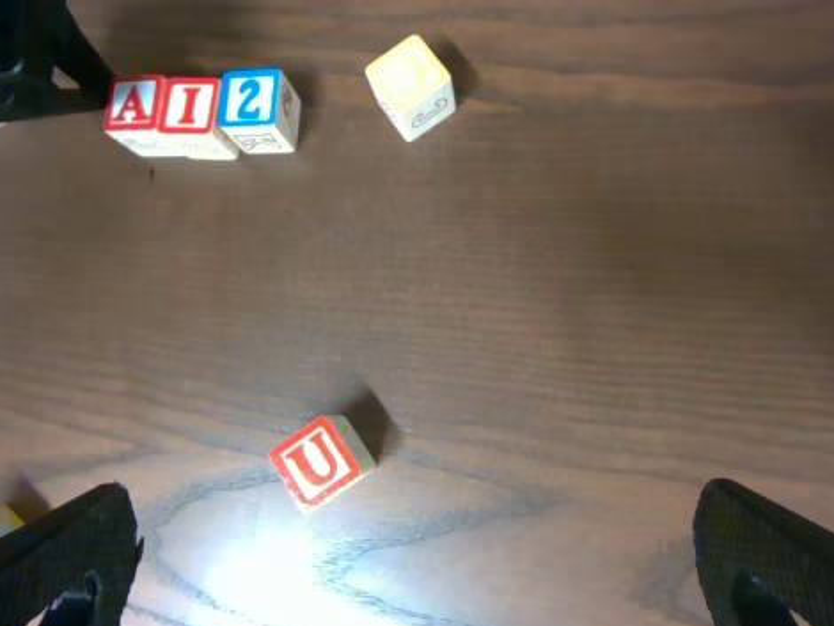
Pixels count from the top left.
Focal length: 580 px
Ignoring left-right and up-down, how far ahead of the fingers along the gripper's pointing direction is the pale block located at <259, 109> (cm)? 21.3
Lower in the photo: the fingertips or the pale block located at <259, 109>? the fingertips
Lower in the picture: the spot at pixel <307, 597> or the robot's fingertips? the spot at pixel <307, 597>
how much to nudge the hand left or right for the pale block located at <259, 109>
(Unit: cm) 7.0 left
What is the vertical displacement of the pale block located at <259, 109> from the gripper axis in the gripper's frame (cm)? 4.8 up
